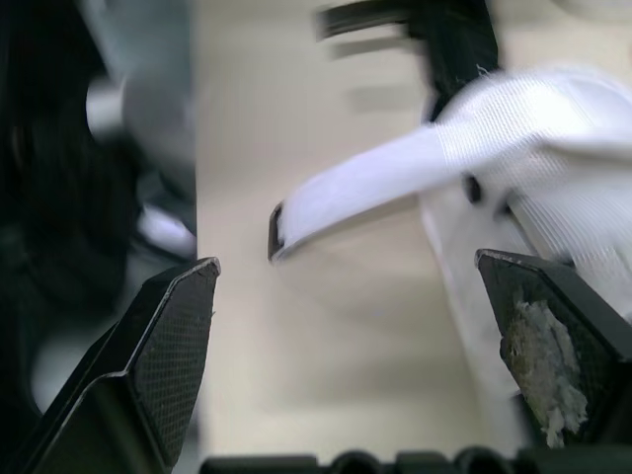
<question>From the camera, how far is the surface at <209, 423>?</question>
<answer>0.159 m</answer>
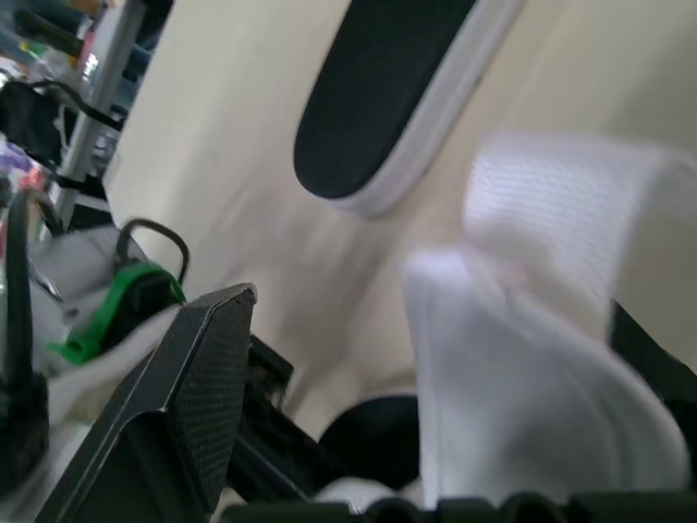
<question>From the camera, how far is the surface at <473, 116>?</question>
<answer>0.179 m</answer>
